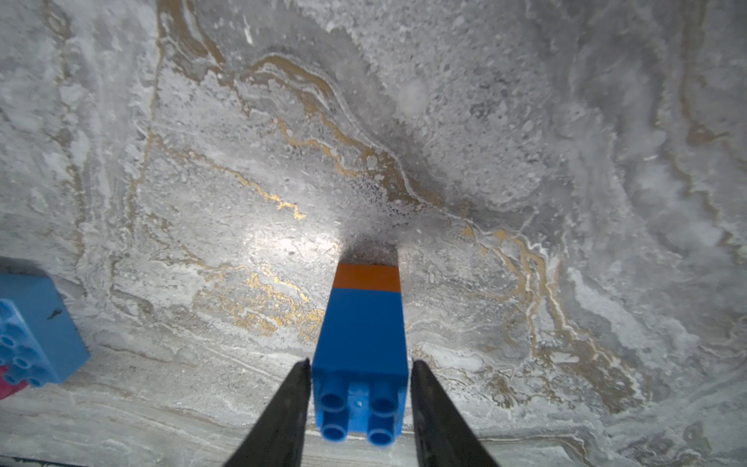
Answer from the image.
The Euclidean distance from the gripper fingertips to the orange brick near 366,276 is 0.043 m.
For the TCP to aim directly at the blue brick near 360,343, the required in-plane correction is 0.002 m left and 0.013 m up.
